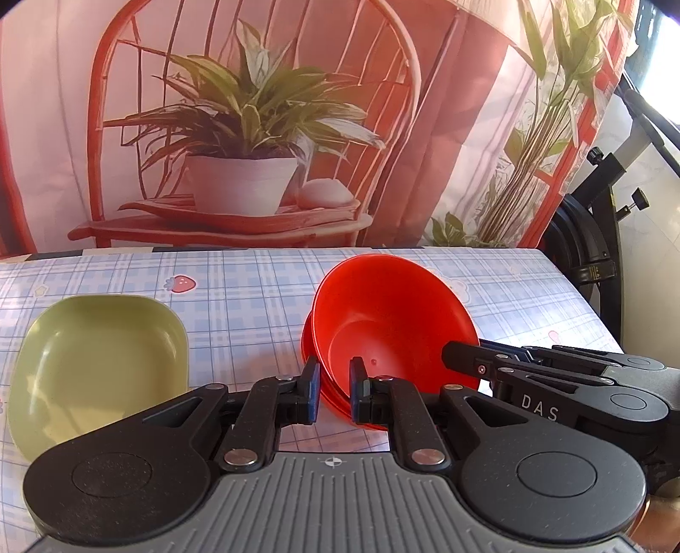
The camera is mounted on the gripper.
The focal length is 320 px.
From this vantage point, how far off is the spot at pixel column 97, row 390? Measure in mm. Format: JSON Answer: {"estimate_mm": 183}
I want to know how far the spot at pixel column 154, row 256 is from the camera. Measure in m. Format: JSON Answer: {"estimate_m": 0.300}
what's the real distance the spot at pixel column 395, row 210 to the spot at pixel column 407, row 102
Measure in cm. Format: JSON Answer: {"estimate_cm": 19.7}
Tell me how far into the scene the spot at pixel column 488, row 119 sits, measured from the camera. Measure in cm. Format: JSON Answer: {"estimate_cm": 41.2}
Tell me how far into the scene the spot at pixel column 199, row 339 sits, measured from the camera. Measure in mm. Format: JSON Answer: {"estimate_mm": 244}
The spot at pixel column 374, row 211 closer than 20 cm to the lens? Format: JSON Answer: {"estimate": false}
